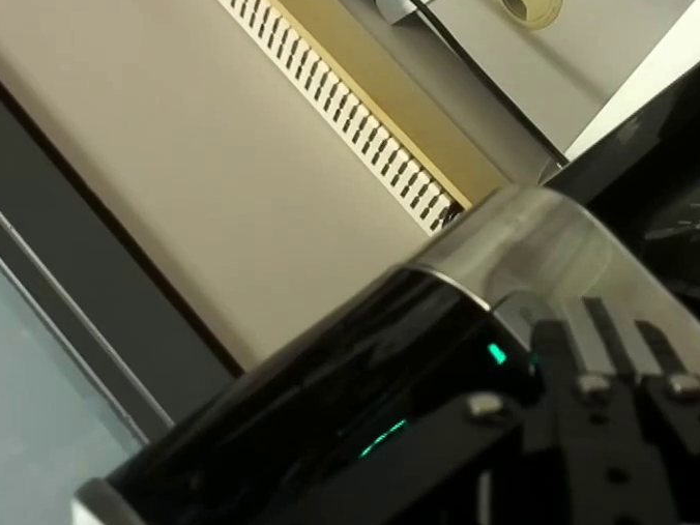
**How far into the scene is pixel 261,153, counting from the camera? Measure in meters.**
The depth is 0.659 m.

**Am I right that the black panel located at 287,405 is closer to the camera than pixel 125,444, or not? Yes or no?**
yes

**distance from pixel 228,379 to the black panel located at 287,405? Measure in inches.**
Just about 16.6 in.

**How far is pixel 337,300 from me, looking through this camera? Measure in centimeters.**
I'd say 61.9 cm.

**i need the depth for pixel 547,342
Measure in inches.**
That's 6.1 in.

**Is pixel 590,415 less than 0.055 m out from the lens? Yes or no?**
no

